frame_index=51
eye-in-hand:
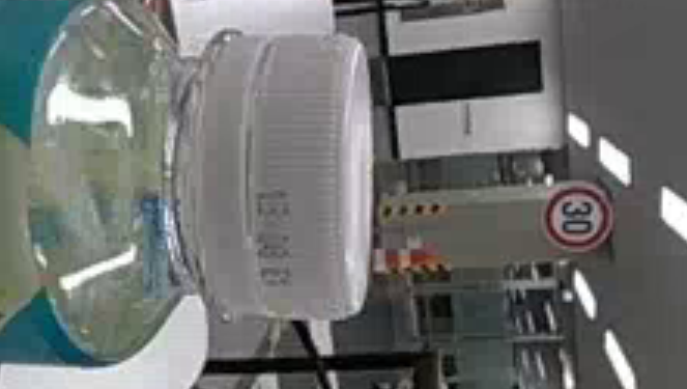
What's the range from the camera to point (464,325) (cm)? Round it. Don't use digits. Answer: One thousand thirteen centimetres
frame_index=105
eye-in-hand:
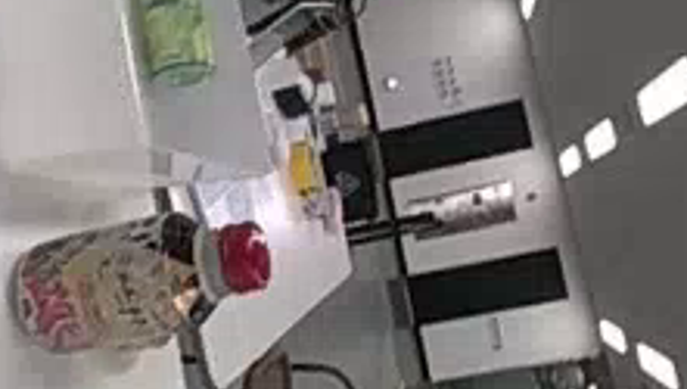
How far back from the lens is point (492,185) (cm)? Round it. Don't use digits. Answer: Eight hundred thirty-eight centimetres
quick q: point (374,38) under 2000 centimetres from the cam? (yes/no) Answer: Yes
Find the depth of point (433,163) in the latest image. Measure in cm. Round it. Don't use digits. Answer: Eight hundred forty-two centimetres
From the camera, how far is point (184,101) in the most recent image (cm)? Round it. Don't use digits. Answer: Sixty-one centimetres
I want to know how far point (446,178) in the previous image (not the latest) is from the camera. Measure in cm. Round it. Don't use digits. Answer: Nine hundred seven centimetres
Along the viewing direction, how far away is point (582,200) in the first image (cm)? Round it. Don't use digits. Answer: Four hundred sixty-two centimetres
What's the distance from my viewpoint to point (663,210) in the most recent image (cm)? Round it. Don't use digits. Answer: Five hundred fifteen centimetres
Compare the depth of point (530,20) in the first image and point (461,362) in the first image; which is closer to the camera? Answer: Point (530,20) in the first image
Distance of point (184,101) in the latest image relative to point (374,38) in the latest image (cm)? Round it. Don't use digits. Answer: Seven hundred ninety-one centimetres
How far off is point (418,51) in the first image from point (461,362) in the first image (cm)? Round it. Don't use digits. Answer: Four hundred sixty centimetres
